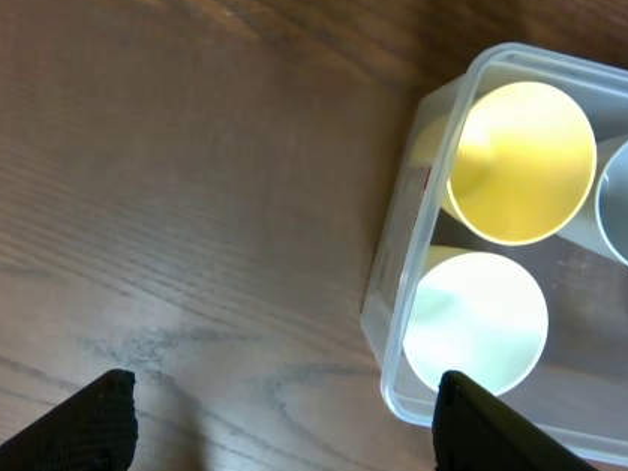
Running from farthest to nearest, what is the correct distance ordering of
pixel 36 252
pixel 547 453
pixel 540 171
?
pixel 36 252, pixel 540 171, pixel 547 453

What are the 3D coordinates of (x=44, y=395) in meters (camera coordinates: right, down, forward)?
(-0.180, 0.107, 0.313)

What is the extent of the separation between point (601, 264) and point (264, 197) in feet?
0.789

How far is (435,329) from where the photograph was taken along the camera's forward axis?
0.251m

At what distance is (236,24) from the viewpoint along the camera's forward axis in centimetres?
29.3

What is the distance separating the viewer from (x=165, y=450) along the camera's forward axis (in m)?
0.332

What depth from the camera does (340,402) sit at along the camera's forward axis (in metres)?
0.345

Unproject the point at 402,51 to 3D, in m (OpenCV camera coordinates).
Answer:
(0.055, -0.117, 0.311)

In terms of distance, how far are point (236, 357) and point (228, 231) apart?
0.086 m

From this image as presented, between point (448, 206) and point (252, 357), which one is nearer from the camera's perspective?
point (448, 206)

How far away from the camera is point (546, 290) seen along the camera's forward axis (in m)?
0.352

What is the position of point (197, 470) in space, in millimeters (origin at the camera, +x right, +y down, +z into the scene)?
(-82, 164, 338)

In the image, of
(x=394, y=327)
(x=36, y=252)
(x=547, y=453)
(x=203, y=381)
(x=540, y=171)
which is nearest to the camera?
(x=547, y=453)

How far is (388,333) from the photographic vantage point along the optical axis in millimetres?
235

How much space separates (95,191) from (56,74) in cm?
7.4

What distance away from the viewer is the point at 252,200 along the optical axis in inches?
12.31

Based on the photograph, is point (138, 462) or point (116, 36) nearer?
point (116, 36)

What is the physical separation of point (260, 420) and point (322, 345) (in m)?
0.069

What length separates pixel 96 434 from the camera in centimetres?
7.6

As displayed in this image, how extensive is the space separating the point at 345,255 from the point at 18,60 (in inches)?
9.32

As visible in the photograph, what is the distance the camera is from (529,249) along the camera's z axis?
34.4 centimetres

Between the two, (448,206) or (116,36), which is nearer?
(448,206)

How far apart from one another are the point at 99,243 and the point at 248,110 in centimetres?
12.7
